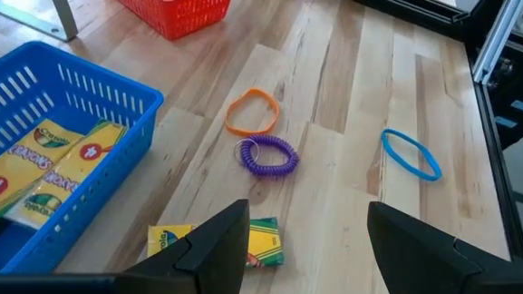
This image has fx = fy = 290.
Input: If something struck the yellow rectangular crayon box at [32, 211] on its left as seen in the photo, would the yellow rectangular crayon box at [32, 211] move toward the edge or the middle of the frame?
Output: The middle.
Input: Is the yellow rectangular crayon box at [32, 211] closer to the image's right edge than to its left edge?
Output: No.
